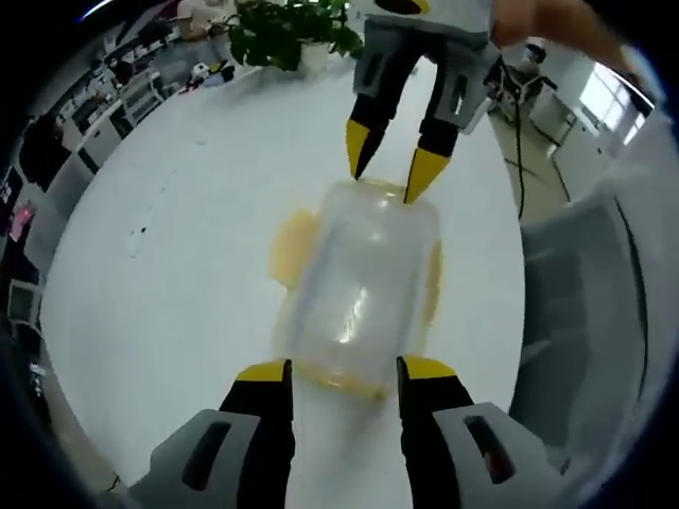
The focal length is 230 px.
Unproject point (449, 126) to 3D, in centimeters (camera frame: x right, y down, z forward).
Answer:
(6.6, -8.1, 11.4)

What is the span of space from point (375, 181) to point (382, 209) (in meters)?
0.049

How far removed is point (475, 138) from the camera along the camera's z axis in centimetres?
37.6

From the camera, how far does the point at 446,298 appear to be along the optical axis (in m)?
0.232

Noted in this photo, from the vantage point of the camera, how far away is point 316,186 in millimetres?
295

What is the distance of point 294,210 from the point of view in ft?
0.908

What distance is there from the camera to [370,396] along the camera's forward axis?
0.617ft

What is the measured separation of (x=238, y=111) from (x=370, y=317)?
1.692ft

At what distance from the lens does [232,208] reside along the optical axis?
278mm

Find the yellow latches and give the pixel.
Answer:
[289,246]

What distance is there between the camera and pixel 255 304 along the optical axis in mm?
225

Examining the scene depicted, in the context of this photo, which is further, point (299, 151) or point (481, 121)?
point (481, 121)

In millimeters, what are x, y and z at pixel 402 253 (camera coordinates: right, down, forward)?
(66, -2, 254)

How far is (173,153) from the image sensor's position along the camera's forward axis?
0.348 meters

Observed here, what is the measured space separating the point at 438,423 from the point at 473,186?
35.5cm

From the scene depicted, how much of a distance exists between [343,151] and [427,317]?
26.9 centimetres

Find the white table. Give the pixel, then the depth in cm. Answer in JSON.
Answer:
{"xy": [180, 266], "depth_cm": 24.0}

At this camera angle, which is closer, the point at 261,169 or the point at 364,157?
the point at 364,157

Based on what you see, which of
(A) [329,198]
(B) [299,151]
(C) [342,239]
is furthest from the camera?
(B) [299,151]
